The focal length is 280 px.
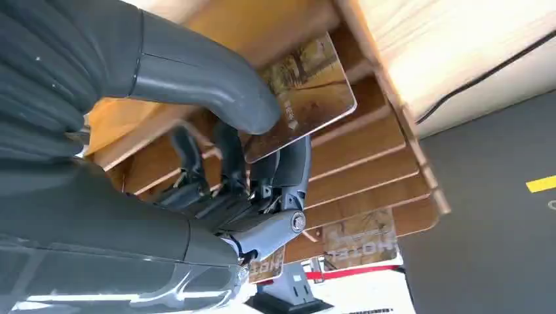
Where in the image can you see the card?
(308, 91)

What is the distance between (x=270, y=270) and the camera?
238 mm
